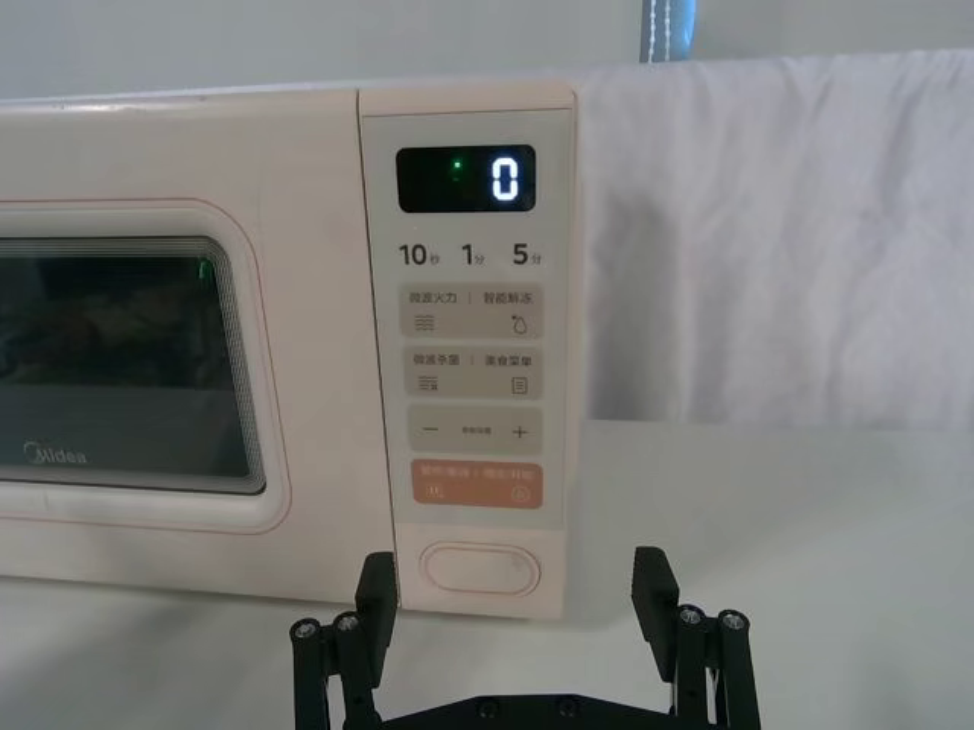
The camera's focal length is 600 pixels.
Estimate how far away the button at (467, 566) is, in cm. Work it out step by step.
Actual size ≈ 5.6 cm
Edge pixels: (420, 564), (538, 571)
Size in the image = √((538 - 420)² + (571 - 564)²) = 118 px
Depth = focal length · actual size / size in the image = 600 · 5.6 / 118 = 28.5 cm
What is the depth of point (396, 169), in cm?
22.6
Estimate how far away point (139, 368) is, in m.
0.279
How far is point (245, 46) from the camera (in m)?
0.771
